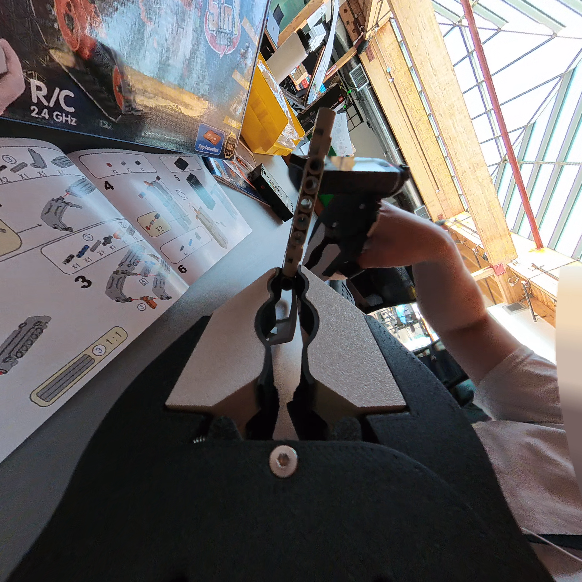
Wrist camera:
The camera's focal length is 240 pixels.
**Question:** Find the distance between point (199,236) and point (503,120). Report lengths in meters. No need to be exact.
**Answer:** 7.18 m.

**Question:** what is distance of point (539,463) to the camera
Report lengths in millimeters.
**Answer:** 289 mm.

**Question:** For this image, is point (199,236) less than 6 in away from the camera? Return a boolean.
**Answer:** False

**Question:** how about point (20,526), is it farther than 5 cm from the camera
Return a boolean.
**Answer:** True

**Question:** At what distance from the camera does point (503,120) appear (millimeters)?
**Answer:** 4880 mm.

